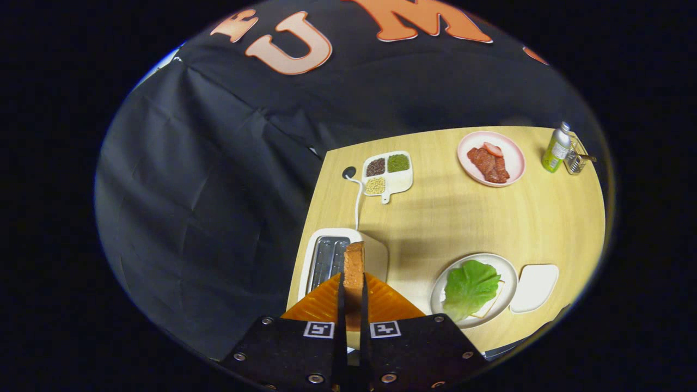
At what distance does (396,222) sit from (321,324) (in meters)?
0.421

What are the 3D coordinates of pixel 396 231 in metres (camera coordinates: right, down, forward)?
(0.113, 0.084, 0.453)

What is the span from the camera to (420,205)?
454 mm

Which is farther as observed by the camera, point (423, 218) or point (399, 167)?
point (399, 167)

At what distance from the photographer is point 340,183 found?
0.650 metres

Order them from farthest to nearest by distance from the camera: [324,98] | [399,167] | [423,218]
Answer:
1. [324,98]
2. [399,167]
3. [423,218]

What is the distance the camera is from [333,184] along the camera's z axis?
663mm

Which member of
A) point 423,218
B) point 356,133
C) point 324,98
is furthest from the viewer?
point 356,133

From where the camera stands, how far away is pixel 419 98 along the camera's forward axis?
49.9 cm

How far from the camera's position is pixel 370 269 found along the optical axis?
316 millimetres

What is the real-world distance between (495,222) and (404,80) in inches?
21.95

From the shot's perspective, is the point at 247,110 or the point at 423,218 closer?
the point at 423,218

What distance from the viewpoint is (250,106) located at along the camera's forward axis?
0.657 metres

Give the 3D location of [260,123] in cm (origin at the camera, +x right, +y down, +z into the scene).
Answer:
(-46.9, -46.1, 72.8)

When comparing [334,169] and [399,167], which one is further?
[334,169]

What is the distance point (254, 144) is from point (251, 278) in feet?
2.554

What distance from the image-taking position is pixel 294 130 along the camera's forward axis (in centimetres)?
84.2

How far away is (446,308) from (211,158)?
106.7cm

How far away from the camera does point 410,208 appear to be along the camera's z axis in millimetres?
464

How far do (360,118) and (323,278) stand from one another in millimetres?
723

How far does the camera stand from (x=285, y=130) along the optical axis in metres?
0.830

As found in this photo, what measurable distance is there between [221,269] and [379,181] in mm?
810

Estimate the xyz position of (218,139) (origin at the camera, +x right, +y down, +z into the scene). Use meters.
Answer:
(-0.668, -0.362, 0.638)
